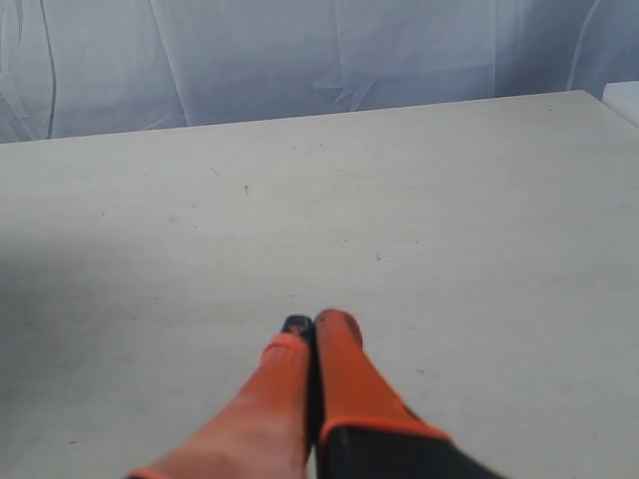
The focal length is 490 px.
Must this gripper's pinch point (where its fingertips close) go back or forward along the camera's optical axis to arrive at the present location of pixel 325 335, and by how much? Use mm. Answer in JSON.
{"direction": "back", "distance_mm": 18}

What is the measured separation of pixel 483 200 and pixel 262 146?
28.1 cm

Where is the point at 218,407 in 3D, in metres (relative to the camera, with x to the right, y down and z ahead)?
(-0.063, 0.120, 0.313)

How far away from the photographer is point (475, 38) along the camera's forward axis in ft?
2.304

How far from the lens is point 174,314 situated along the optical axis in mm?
384

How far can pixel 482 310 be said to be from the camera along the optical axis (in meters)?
0.364

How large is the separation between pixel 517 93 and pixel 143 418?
0.678 metres

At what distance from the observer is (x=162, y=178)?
0.570m

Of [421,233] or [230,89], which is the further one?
[230,89]

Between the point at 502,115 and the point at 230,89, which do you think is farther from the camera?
the point at 230,89

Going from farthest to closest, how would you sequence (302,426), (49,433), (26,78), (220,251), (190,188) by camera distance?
(26,78) → (190,188) → (220,251) → (49,433) → (302,426)

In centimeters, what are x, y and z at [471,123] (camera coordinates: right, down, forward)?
(19.5, -12.1, 62.6)

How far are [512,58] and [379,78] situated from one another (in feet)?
0.630

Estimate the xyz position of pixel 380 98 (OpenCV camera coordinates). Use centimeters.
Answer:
(9.6, -18.4, 75.1)

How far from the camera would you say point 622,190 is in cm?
47.5

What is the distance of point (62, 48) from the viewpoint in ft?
2.300

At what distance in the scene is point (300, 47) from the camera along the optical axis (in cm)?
70.6

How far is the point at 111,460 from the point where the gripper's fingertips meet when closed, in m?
0.234

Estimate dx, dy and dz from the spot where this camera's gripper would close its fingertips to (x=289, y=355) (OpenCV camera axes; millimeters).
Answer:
(-5, -6, -27)

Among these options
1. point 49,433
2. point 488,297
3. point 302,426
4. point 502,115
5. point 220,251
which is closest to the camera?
point 302,426

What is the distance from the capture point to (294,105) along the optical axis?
0.755 metres

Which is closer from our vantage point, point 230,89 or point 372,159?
point 372,159

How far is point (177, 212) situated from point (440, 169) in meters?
0.284

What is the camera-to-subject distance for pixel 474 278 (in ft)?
1.285

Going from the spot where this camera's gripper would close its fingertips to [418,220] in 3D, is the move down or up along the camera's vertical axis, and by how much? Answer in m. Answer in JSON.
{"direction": "up", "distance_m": 0.031}

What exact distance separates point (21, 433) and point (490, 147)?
1.678 ft

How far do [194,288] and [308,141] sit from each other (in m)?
0.279
